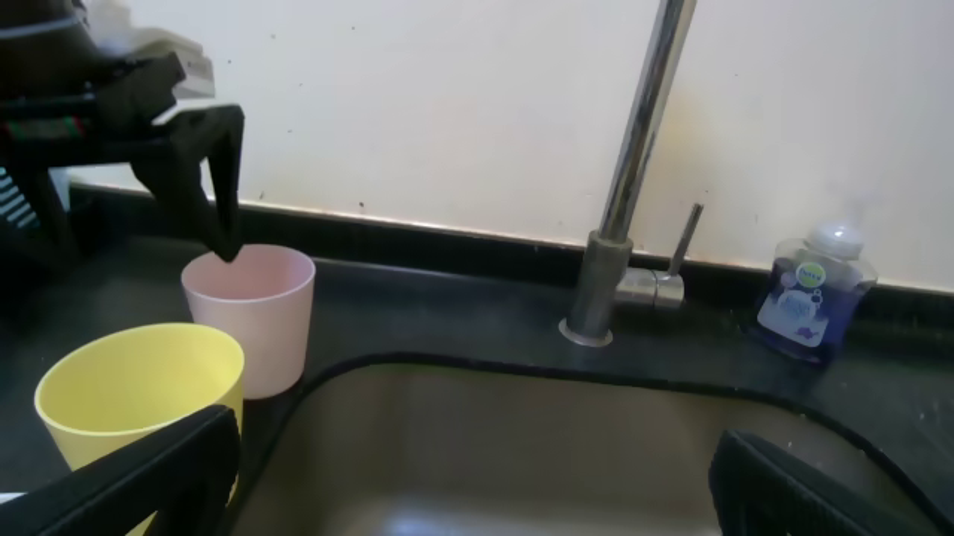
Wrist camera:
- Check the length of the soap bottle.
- Approximately 12.5 cm.
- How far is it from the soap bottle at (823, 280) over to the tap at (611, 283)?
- Approximately 19.5 cm.
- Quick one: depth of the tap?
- Approximately 41.2 cm.
